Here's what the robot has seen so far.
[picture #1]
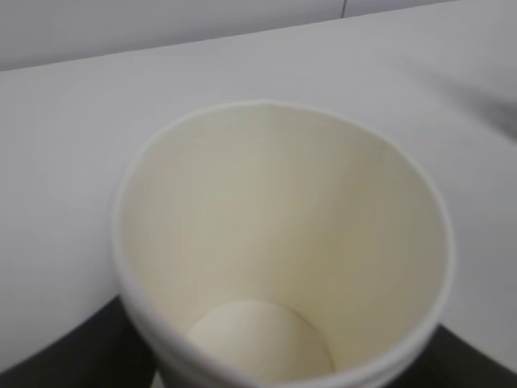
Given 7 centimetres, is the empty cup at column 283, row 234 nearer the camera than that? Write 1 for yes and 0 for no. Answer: 0
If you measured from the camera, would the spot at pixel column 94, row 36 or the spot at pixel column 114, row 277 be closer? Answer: The spot at pixel column 114, row 277.
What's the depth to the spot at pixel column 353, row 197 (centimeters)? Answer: 11.6 centimetres.
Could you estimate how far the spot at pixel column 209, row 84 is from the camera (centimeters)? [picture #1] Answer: 30.9 centimetres.
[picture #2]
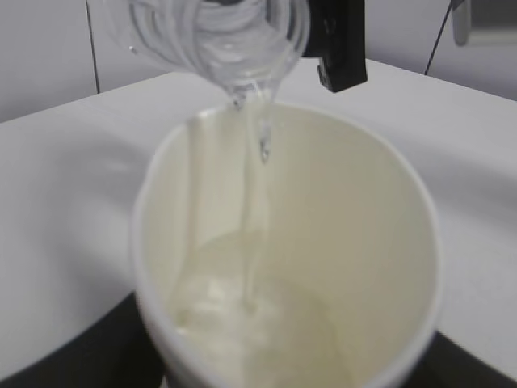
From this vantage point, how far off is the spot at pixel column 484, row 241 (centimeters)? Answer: 27.4 centimetres.
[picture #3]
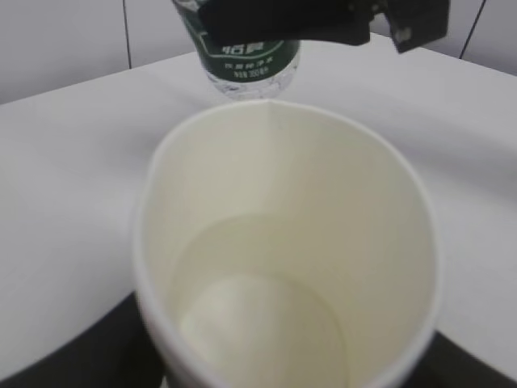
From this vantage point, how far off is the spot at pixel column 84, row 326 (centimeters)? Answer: 17.4 centimetres.
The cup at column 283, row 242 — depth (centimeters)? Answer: 15.3 centimetres.
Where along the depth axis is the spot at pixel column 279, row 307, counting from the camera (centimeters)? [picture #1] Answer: 15.7 centimetres.
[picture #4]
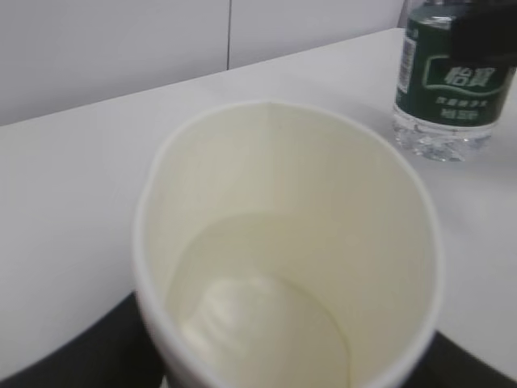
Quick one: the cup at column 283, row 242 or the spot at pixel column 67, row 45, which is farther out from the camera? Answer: The spot at pixel column 67, row 45.
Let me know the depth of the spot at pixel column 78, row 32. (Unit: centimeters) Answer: 30.9 centimetres.
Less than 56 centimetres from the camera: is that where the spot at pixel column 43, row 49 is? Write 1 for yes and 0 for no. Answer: 1
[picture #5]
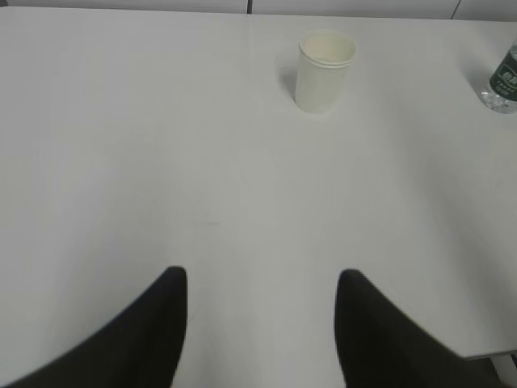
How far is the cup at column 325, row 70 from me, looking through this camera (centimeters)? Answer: 46.7 centimetres.
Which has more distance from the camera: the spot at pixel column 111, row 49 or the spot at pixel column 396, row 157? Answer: The spot at pixel column 111, row 49.
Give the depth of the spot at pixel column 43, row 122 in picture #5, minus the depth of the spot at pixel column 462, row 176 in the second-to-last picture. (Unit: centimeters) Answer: 16.8 centimetres.
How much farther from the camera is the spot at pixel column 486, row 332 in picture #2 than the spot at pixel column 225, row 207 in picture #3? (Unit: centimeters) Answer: 7.2 centimetres.
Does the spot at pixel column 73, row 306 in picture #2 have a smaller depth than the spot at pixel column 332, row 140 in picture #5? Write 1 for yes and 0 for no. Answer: 1
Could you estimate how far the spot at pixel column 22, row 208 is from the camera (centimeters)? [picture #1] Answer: 18.9 centimetres.
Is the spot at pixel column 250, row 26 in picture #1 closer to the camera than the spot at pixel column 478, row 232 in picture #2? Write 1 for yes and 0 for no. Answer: 0
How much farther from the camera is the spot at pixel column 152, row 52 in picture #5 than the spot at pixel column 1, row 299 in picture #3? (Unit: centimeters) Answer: 40.5 centimetres.
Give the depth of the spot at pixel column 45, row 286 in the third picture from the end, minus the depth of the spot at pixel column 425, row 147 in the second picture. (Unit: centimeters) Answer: -19.5 centimetres.
